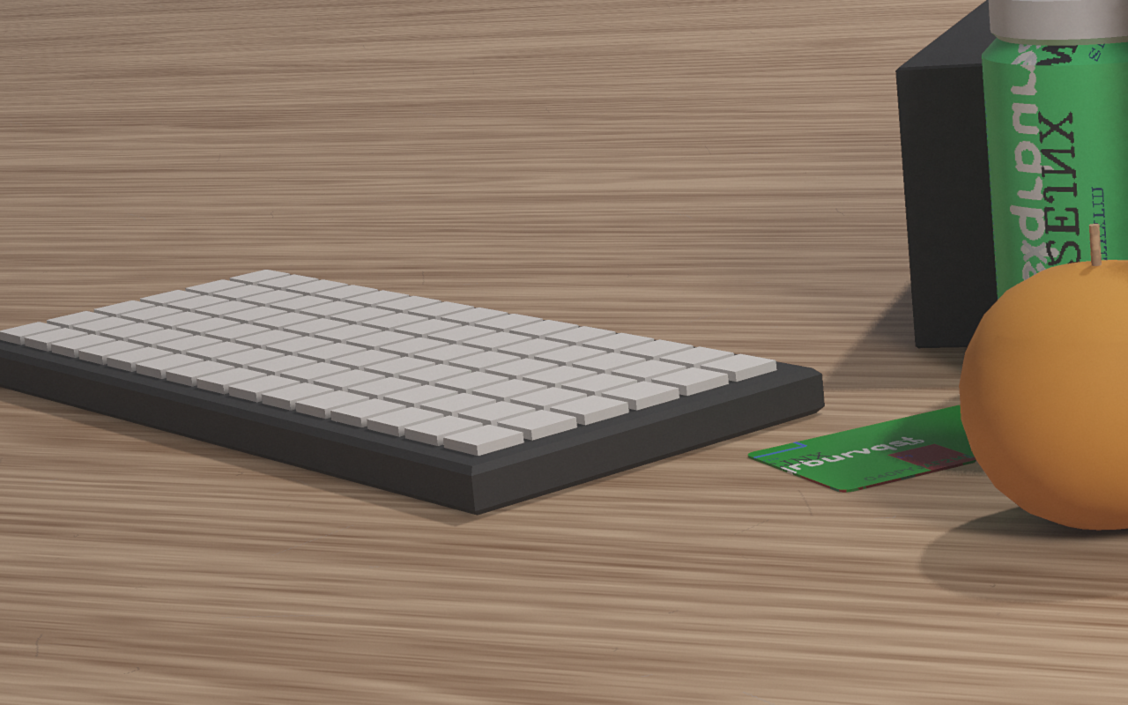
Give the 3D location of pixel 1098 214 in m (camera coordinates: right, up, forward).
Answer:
(0.153, 0.039, 0.867)

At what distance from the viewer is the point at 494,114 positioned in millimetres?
1577

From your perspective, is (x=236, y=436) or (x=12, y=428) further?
(x=12, y=428)

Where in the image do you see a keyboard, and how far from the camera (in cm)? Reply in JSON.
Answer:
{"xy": [401, 386], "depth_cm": 91.5}

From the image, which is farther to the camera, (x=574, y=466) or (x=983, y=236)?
(x=983, y=236)

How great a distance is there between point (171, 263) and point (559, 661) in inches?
22.72

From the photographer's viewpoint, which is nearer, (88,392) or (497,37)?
(88,392)

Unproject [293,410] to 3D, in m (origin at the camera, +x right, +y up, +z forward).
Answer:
(-0.081, -0.017, 0.911)

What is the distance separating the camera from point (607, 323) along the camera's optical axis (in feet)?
3.455

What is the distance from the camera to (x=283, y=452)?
90.1cm

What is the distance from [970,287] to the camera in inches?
37.86

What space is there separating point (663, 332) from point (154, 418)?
180 mm

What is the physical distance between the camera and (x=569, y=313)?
1.076 metres

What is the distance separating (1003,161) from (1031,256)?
1.14 inches

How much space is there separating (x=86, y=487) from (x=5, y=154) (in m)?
0.735

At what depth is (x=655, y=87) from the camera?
5.301 ft

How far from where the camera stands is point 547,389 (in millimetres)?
893

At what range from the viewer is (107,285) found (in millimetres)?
1212
